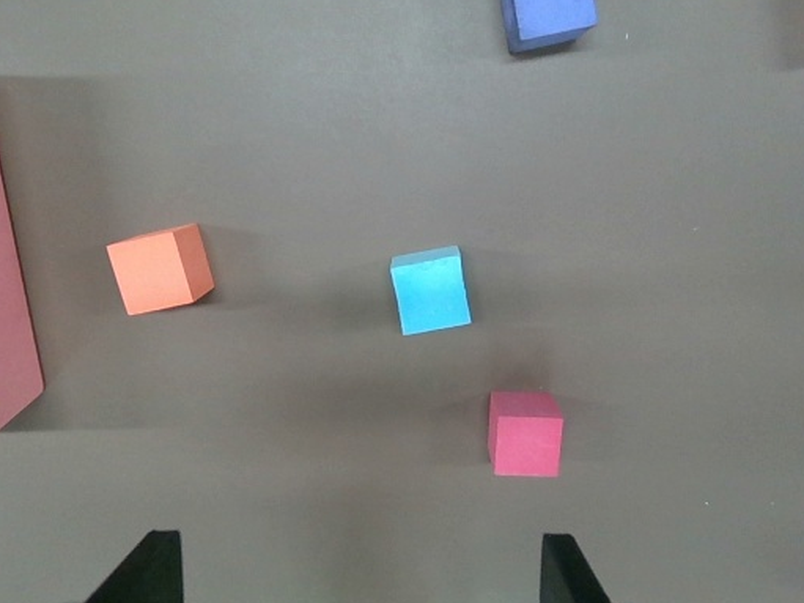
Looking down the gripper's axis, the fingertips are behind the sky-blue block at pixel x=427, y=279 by 34.9 centimeters.
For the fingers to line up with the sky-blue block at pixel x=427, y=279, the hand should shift 3.0 centimeters to the right.
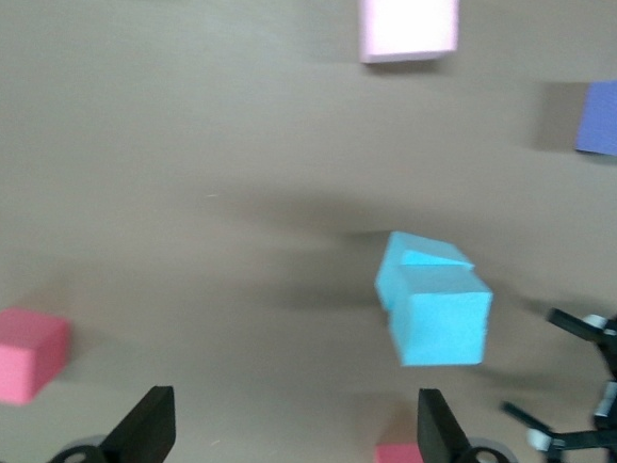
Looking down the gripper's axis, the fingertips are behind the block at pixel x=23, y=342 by 20.6 centimeters.
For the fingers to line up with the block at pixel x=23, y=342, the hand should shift 26.5 centimeters to the left.
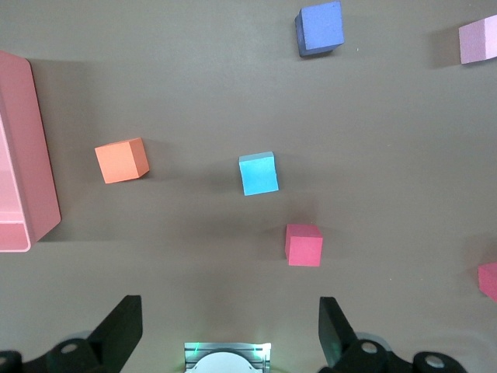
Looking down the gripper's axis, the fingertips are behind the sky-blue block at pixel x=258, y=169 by 34.5 centimeters.
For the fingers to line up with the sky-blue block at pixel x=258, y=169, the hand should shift 2.2 centimeters to the right.
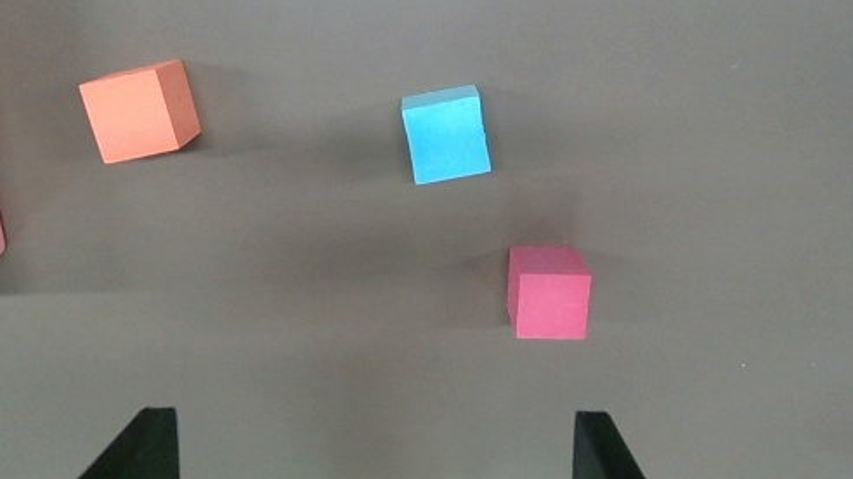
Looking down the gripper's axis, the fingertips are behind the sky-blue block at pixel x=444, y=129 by 34.6 centimeters.
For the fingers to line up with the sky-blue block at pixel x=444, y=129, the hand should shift 2.7 centimeters to the right.
